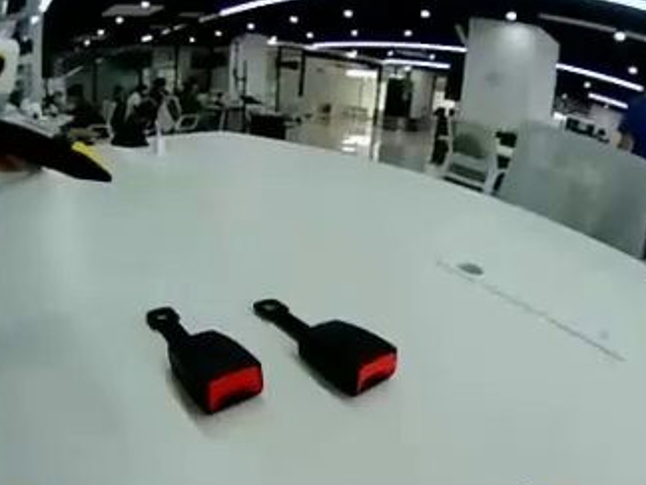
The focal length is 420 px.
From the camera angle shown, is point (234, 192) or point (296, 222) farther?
point (234, 192)

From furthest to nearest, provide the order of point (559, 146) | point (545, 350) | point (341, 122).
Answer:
point (341, 122), point (559, 146), point (545, 350)

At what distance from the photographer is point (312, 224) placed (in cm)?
67.7

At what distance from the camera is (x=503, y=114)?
4.721 metres

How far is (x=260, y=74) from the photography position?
6337mm

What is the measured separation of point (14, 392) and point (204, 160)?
1.003 meters

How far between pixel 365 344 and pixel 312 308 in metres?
0.113

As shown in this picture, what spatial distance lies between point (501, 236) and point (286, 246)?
0.443 meters

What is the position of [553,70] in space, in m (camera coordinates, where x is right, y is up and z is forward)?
(3.111, 2.451, 4.756)

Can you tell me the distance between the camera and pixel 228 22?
626.3 centimetres

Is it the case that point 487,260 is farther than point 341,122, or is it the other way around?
point 341,122

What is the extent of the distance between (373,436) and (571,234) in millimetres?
887

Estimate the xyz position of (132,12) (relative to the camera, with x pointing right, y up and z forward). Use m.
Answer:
(-2.806, 3.816, 5.492)

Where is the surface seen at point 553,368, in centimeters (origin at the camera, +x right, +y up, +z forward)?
(23.5, -11.3, 36.4)

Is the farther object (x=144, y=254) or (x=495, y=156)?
(x=495, y=156)

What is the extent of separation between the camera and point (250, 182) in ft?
3.063

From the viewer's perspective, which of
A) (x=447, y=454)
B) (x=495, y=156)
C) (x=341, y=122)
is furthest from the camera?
(x=341, y=122)

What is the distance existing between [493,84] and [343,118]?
2420 millimetres

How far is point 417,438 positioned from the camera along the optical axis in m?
0.265

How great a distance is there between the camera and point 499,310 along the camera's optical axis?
0.469m

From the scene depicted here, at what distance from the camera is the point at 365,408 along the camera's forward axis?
0.947 feet

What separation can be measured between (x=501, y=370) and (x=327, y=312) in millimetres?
180

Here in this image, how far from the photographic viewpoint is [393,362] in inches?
12.40
